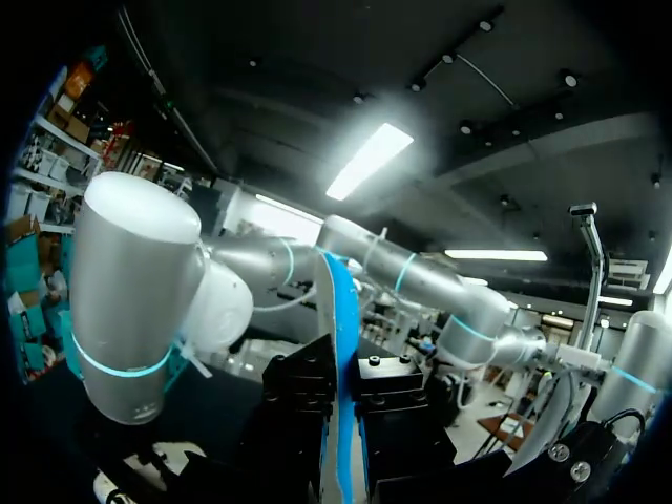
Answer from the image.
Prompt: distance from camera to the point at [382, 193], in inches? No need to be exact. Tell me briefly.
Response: In this image, the depth of the point at [382, 193] is roughly 145 inches.

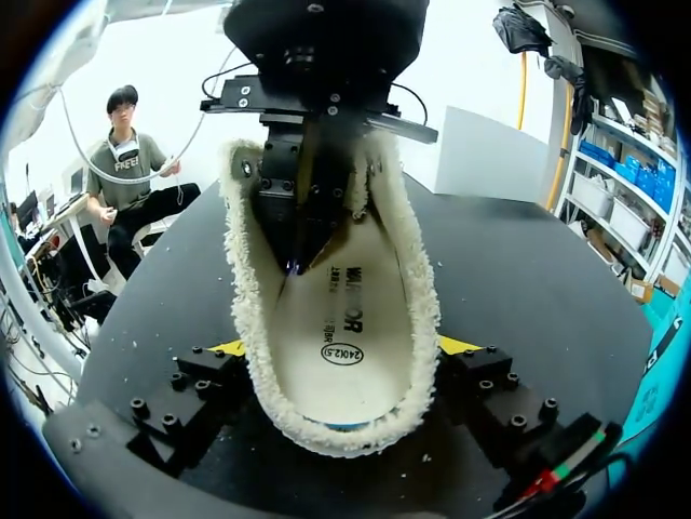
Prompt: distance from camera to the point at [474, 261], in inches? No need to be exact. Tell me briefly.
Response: In this image, the depth of the point at [474, 261] is roughly 7 inches.

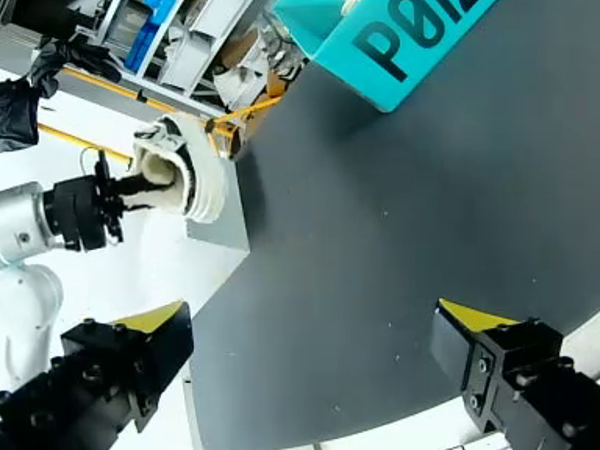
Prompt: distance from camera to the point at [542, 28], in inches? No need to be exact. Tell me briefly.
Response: In this image, the depth of the point at [542, 28] is roughly 10 inches.

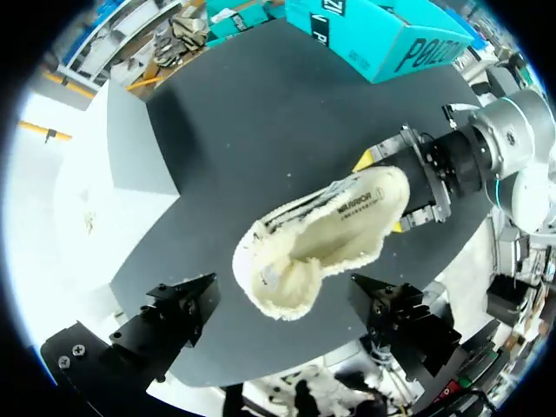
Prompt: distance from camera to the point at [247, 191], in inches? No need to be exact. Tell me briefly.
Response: In this image, the depth of the point at [247, 191] is roughly 10 inches.

